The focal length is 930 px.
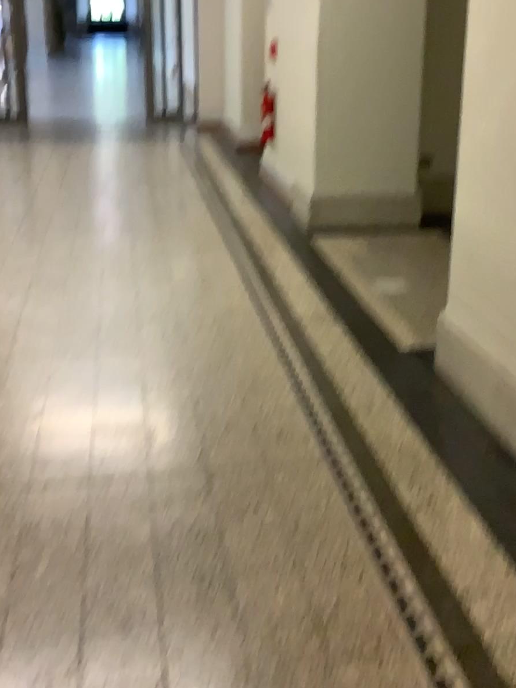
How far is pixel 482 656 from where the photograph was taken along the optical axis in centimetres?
238

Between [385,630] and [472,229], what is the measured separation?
1789mm

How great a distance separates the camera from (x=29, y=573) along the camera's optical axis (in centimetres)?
271

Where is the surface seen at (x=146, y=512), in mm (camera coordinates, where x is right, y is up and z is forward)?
(-355, -534, 3024)

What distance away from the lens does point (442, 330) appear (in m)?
4.10

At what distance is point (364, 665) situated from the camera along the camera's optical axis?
7.71ft

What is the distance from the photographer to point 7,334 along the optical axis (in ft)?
14.9

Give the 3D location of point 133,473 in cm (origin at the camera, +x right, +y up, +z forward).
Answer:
(-43, -44, 326)

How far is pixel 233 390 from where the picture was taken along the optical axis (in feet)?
12.9

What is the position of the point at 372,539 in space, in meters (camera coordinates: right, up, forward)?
(0.35, -0.59, 2.88)

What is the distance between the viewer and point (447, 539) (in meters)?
2.87

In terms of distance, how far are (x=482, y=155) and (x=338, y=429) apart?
1.20 metres

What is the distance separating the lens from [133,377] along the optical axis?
4054 millimetres

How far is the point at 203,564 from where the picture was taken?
2.76 metres
